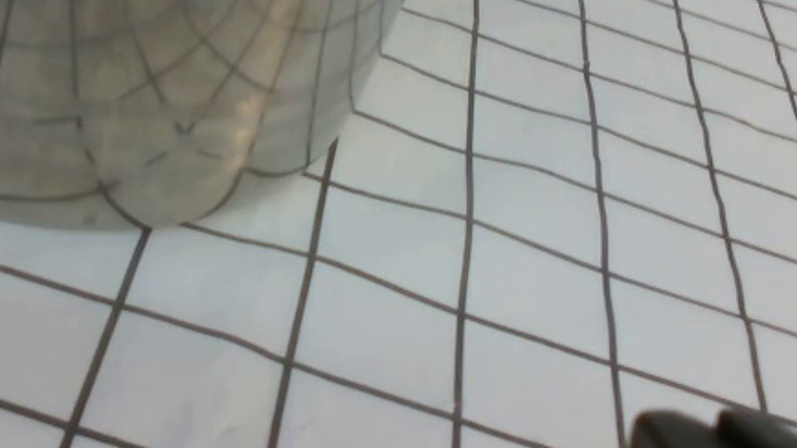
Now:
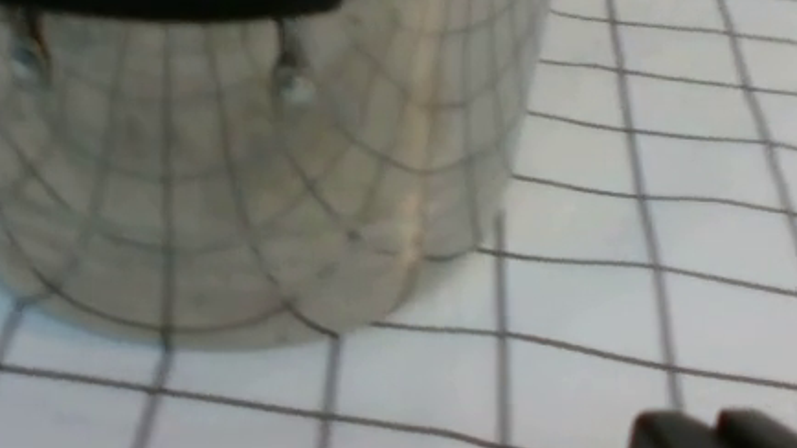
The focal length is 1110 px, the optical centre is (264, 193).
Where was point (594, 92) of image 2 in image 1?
[446, 48]
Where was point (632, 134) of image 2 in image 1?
[472, 94]
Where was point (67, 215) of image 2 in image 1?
out of view
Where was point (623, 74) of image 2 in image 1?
[476, 37]
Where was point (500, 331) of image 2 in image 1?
[310, 253]
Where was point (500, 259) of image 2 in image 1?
[324, 186]
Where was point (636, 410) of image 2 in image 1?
[422, 353]
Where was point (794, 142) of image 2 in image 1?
[617, 129]
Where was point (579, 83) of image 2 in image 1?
[433, 33]
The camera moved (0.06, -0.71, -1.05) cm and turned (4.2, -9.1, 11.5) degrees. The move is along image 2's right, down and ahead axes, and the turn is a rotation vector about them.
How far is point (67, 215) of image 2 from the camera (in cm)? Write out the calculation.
In image 1: out of view, so can't triangulate
Estimated depth ≈ 29.3 cm
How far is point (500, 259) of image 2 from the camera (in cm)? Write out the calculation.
In image 1: (324, 186)
Lens distortion: small
With the camera's turn undone = (324, 186) rotated by (-4.2, 9.1, -11.5) degrees = (509, 238)
Shift in y = 238 - 259 = -21 px
Pixels from centre = 238 - 193 = 45 px
Depth = (focal length · move down - pixels from centre · move ahead) / shift = (1110 · (-0.71) - 45 · (-1.05)) / (-21) = (-788.1 - (-47.25)) / (-21) = -740.85 / (-21) = 35.3 cm
